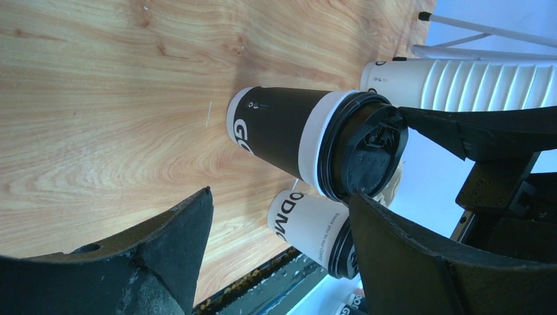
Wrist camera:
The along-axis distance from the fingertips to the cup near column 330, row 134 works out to 5.7cm.
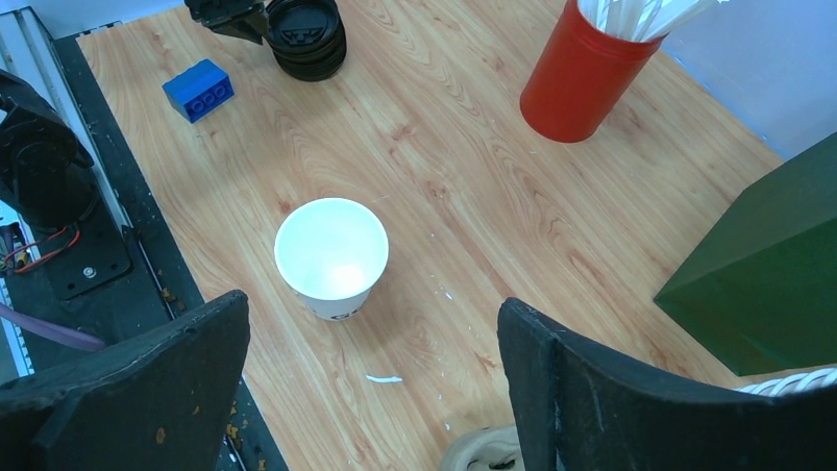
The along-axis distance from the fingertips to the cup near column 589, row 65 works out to 35.4cm.
